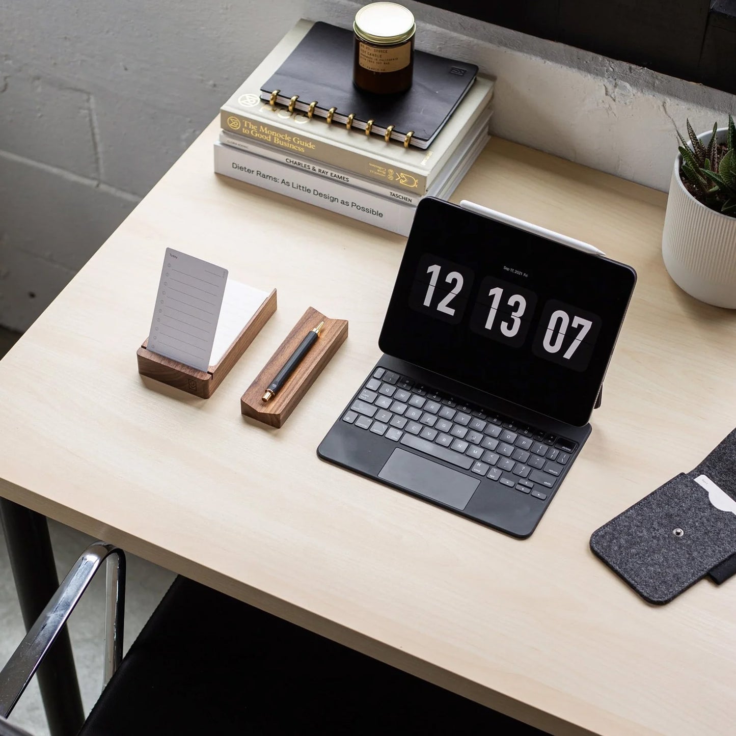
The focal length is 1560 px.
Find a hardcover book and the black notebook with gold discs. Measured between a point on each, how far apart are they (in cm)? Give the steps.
Hardcover book: at (342, 139), depth ~ 183.1 cm
Black notebook with gold discs: at (384, 111), depth ~ 184.9 cm
Difference across the image ~ 6.2 cm
Depth difference = 184.9 - 183.1 = 1.8 cm
Straight-line distance = sqrt(difference across the image**2 + depth difference**2) = sqrt(6.2**2 + 1.8**2) = 6.5 cm
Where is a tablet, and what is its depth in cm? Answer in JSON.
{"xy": [507, 310], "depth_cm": 165.2}
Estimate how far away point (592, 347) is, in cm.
162.7
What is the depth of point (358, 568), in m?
1.540
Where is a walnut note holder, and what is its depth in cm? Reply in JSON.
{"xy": [214, 372], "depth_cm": 166.4}
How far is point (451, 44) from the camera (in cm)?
195.4
